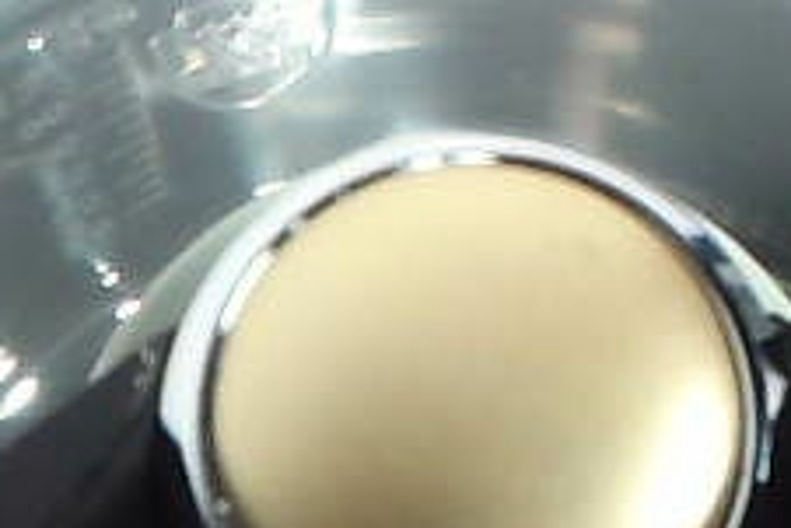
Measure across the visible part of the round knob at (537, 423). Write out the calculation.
Actual size ≈ 3.9 cm
Edge pixels: (208, 423), (747, 423)
Apparent size = 747 − 208 = 539 px
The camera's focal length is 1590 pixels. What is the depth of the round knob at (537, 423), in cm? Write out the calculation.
Depth = focal length × actual size ÷ apparent size = 1590 × 3.9 ÷ 539 = 11.5 cm
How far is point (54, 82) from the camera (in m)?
0.20
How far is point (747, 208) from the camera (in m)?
0.20
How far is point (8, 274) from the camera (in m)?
0.20
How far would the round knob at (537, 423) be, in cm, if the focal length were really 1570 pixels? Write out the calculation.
Depth = focal length × actual size ÷ apparent size = 1570 × 3.9 ÷ 539 = 11.4 cm
